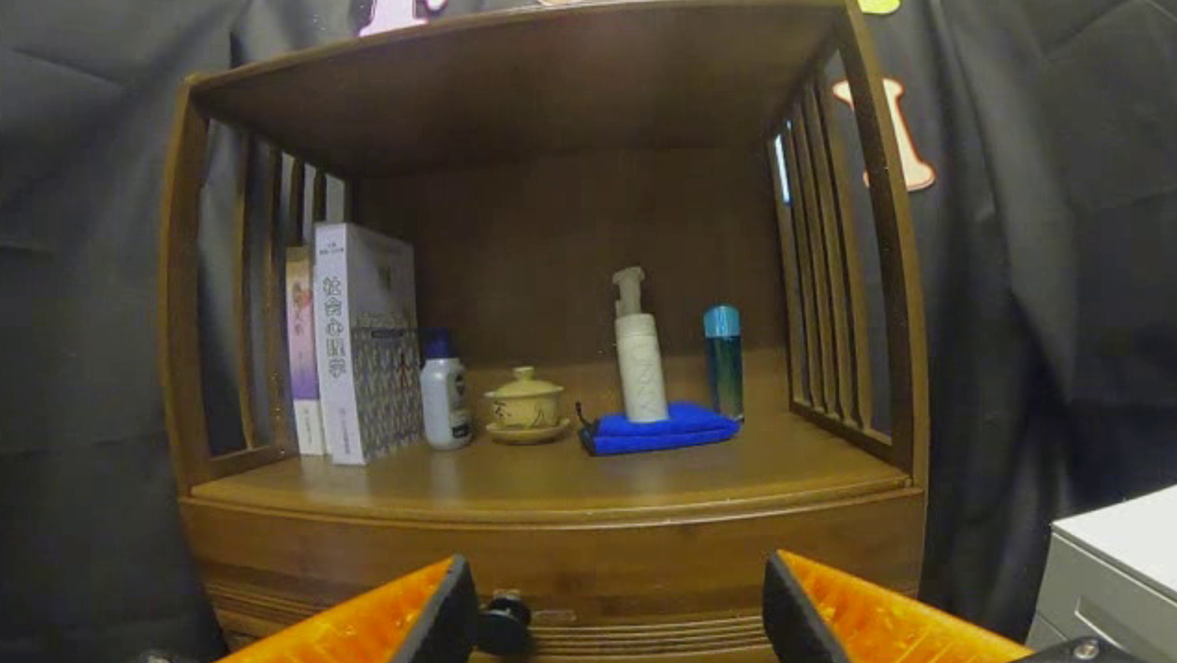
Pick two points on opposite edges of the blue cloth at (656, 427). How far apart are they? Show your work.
Actual size ~ 13.3 cm
Opposite edges: (581, 438), (728, 417)
Size in the image = sqrt((728 - 581)**2 + (438 - 417)**2) = 148 px
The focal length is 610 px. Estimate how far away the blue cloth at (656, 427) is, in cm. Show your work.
Depth = focal length * actual size / size in the image = 610 * 13.3 / 148 = 54.8 cm
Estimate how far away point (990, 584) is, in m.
0.99
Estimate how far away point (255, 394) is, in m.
0.49
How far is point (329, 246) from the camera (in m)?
0.51
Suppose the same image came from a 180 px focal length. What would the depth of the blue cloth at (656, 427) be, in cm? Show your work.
Depth = focal length * actual size / size in the image = 180 * 13.3 / 148 = 16.2 cm
